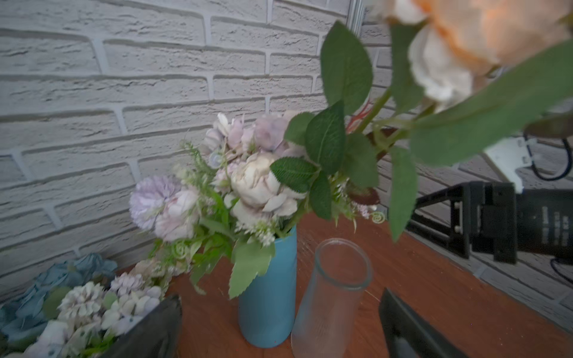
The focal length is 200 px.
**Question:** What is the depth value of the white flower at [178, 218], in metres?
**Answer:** 0.168

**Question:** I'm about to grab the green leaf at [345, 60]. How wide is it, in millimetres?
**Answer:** 32

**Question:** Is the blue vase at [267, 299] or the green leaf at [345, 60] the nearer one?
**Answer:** green leaf

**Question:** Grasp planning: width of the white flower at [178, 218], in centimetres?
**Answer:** 3.4

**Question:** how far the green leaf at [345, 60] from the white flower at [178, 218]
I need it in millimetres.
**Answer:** 165

